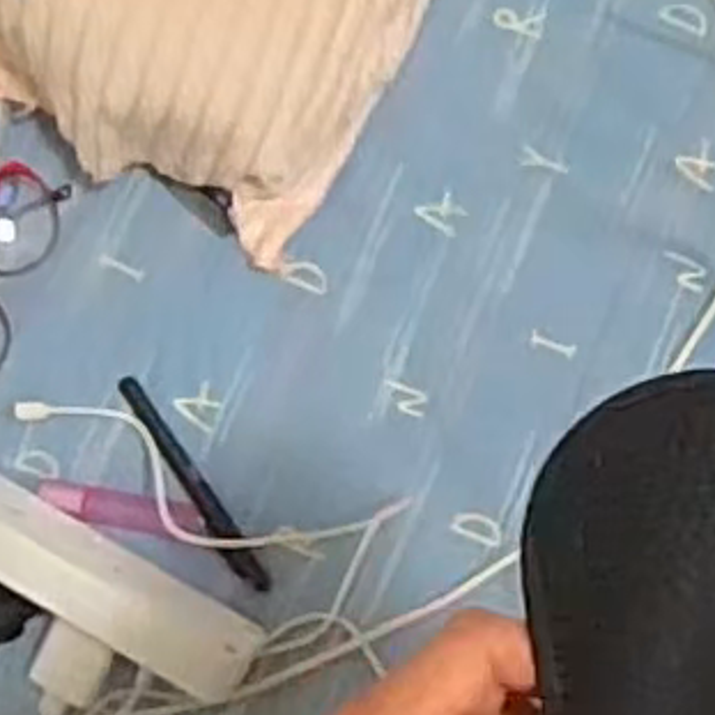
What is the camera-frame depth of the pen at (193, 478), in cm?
74.5
